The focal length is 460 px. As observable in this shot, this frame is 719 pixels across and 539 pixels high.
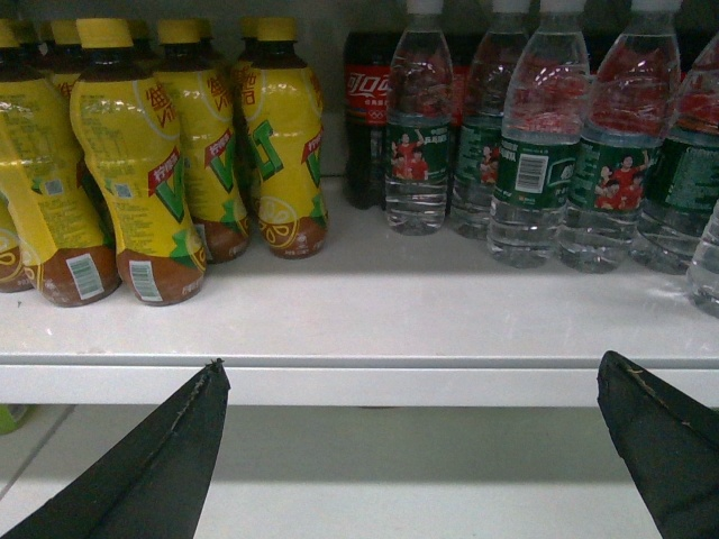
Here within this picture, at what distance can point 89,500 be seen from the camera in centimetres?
6.3

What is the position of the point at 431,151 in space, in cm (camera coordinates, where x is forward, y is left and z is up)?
(43.0, -5.9, 12.4)

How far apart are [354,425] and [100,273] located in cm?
35.1

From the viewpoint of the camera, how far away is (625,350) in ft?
1.050

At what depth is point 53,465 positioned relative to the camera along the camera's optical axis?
52.9 cm

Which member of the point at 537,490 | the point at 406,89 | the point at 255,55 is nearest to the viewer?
the point at 255,55

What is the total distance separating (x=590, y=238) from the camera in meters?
0.394

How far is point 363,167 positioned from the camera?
0.505 m

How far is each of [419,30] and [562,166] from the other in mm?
172

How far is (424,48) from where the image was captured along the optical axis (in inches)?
15.58

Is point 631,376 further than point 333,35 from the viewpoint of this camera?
No

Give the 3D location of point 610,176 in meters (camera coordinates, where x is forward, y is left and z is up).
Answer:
(0.361, -0.193, 0.084)

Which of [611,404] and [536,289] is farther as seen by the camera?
[536,289]

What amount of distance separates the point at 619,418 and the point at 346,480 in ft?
1.541

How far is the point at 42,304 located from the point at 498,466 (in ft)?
1.599

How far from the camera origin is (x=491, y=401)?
317 millimetres

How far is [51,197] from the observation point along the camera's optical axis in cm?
31.7
